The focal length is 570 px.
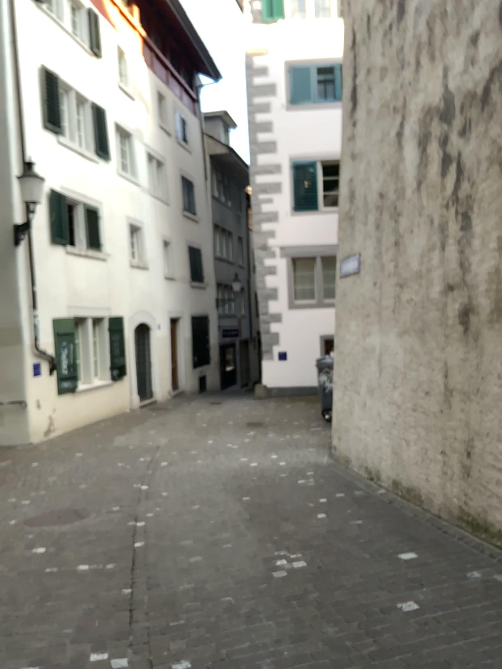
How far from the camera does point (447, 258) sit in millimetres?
4508

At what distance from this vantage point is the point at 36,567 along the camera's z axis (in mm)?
4344

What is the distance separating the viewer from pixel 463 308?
4383 mm

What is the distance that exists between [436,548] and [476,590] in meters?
0.75

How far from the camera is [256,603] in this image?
336 centimetres

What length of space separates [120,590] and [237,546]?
1042 mm

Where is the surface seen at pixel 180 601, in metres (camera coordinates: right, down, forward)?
(-0.43, 1.70, 3.50)

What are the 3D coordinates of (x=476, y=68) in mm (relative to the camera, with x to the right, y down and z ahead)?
(1664, -1910, 4168)

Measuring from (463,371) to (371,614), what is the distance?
2.03m

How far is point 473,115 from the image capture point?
4191 millimetres

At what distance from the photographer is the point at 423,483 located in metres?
4.86

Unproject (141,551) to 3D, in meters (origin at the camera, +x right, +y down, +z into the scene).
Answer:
(-0.88, 1.82, 4.58)

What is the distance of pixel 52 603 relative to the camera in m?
3.58

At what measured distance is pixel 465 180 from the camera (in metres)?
4.26

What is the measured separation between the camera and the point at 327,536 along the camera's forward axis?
4.50 m
